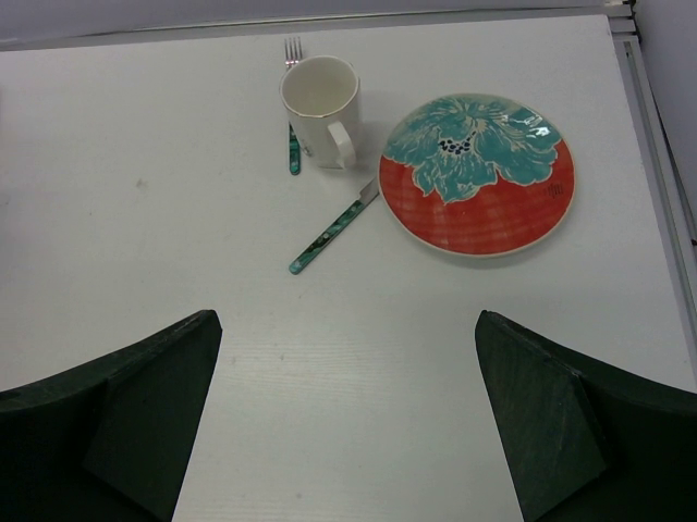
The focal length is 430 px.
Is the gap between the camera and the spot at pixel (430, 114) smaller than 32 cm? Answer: nope
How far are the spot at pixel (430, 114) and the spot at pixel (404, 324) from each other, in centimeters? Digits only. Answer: 25.4
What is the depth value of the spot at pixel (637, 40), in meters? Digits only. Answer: 0.564
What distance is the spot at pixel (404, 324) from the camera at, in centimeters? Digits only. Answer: 44.6
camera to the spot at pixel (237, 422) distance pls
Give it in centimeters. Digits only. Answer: 43.0
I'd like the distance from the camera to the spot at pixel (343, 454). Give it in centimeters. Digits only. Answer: 40.8
